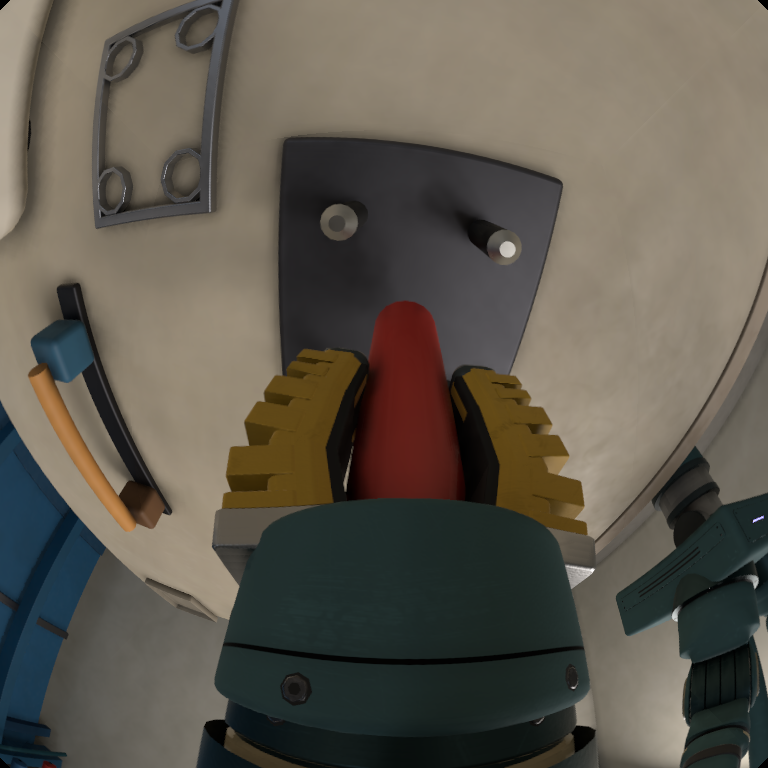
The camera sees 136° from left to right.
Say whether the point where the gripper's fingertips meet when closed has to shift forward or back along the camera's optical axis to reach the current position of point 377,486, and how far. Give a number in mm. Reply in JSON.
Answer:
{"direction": "back", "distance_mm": 44}

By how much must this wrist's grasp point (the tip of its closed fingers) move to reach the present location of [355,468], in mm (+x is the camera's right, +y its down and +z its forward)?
(-16, 13, -35)

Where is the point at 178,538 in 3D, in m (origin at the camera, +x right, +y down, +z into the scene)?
(-0.399, 0.300, 0.489)

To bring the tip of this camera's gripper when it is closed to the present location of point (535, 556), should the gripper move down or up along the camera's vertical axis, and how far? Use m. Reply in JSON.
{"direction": "down", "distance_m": 0.017}

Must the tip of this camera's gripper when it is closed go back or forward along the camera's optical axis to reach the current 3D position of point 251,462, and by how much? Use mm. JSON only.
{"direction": "back", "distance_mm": 51}

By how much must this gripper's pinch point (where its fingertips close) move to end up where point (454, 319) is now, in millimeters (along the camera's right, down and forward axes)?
(40, -53, 97)

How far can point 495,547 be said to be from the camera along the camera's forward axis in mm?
39

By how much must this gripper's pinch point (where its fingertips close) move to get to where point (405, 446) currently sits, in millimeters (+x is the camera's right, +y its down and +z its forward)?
(-3, 7, -37)

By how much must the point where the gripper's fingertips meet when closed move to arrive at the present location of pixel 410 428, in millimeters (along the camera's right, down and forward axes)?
(-1, 3, -32)

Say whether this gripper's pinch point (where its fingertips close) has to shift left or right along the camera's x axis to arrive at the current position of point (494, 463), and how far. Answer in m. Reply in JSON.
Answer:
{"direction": "right", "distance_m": 0.021}

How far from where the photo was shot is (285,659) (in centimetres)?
2.7

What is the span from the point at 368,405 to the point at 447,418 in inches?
1.00

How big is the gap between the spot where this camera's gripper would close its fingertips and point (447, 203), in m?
0.133

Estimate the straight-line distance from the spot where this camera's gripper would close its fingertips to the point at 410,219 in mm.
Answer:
125

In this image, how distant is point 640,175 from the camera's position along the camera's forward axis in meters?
0.146

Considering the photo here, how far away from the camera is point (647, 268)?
185 millimetres

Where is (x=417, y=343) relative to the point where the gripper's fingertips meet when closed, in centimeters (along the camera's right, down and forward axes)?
(0.5, -2.5, 1.0)

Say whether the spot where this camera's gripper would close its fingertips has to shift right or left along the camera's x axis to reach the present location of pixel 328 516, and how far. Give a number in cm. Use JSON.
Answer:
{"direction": "left", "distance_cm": 1.6}

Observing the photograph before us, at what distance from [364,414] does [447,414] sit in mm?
26

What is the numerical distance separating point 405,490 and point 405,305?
11.1 cm
